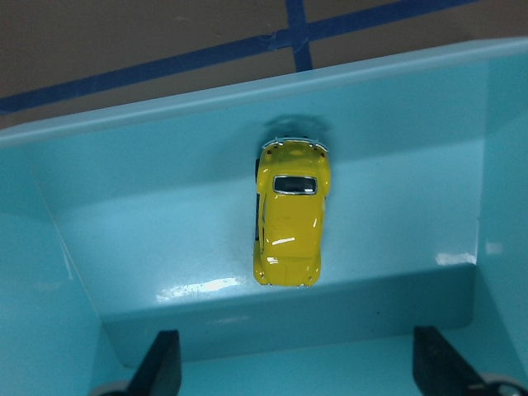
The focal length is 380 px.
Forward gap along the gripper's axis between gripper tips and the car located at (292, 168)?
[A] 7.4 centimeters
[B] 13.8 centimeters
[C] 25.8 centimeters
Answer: [A] 7.4 centimeters
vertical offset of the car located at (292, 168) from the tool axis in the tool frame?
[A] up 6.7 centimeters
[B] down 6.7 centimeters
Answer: [A] up 6.7 centimeters
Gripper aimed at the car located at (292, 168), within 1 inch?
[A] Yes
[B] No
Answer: [B] No
